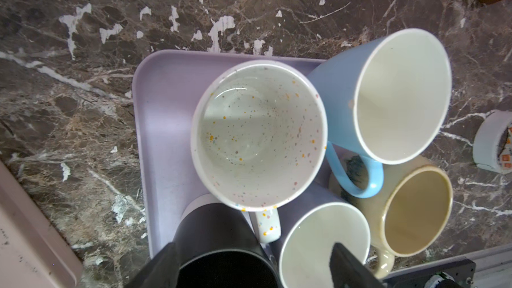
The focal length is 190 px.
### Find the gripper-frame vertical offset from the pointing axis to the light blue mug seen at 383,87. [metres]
up 0.052 metres

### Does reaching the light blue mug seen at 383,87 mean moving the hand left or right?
right

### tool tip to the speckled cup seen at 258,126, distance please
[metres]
around 0.138 metres

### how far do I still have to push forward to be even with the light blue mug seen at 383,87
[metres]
around 0.115 metres

